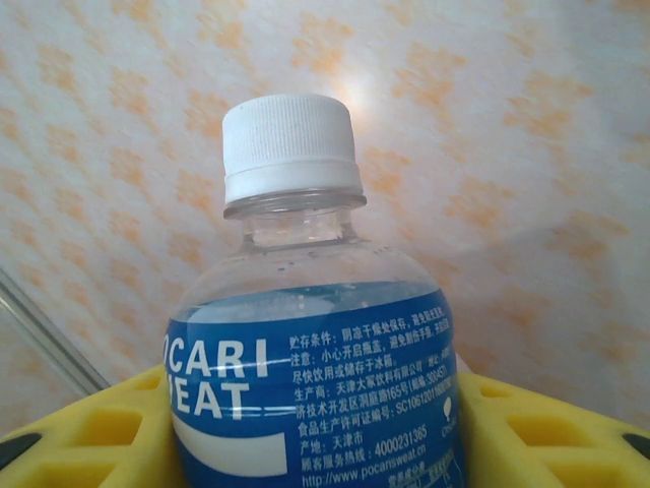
### The white-capped bottle at x=295, y=244 is how far from the camera?
a: 0.082 meters
b: 0.169 meters
c: 0.350 meters
a: 0.082 meters

### Relative to the camera, is pixel x=504, y=140 farther off than pixel x=135, y=401?
a: No
b: Yes
b: Yes

### Where along the depth axis is pixel x=380, y=240, counting from the camera?
a: 1.256 meters
b: 2.187 meters
c: 0.721 meters
d: 0.414 meters
d: 0.414 meters

### Which one is closer up, pixel x=468, y=229 or pixel x=604, y=181?
a: pixel x=468, y=229
b: pixel x=604, y=181
b: pixel x=604, y=181

### Find the distance between pixel x=94, y=338 and the camera.
a: 0.717 meters
b: 1.266 meters
c: 0.406 meters
a: 0.717 meters

### What distance is there between the white-capped bottle at x=295, y=244 and pixel x=94, y=338?
a: 1.377 meters
b: 0.252 meters
c: 0.782 meters
d: 0.443 meters
c: 0.782 meters

